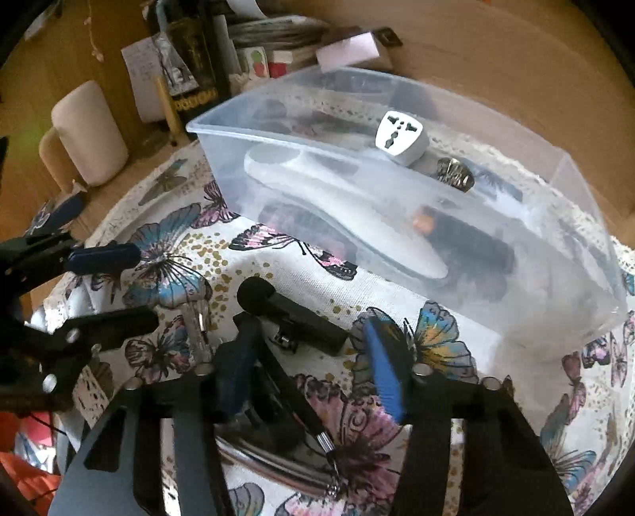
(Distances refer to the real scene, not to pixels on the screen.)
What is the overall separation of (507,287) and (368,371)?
0.08 m

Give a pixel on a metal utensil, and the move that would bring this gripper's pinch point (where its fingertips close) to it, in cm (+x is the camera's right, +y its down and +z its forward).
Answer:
[278,464], offset (-1.6, 5.5, -4.7)

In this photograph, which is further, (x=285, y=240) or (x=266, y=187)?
(x=285, y=240)

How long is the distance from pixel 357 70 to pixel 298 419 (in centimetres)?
26.3

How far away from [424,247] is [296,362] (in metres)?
0.08

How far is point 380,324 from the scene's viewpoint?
0.11 meters

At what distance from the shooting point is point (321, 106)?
0.734 feet

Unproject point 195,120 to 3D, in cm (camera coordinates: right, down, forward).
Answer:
(-6.7, -8.2, 11.3)

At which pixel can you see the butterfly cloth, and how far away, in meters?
(397, 432), 0.092 meters

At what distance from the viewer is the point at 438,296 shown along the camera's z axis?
12.1cm

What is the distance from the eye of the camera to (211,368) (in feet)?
0.24

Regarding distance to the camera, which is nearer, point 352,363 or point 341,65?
point 352,363

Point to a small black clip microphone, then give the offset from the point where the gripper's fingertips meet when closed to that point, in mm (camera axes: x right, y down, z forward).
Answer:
(293, 317), offset (-10, -10, -13)

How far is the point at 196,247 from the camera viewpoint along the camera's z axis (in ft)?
0.51

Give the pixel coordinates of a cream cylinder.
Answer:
(91, 135)

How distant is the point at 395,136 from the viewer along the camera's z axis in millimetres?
166

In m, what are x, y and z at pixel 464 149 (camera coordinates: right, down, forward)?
(0.164, -0.122, 0.204)

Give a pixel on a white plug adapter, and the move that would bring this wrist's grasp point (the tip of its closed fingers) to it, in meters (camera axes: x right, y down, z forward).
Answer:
[401,139], offset (0.068, -0.133, 0.034)

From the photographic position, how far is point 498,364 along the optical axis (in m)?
0.10

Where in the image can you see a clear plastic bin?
(516,301)

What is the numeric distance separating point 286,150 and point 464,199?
73 millimetres

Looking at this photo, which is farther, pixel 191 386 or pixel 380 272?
pixel 380 272

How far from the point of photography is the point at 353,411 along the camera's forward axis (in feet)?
0.33
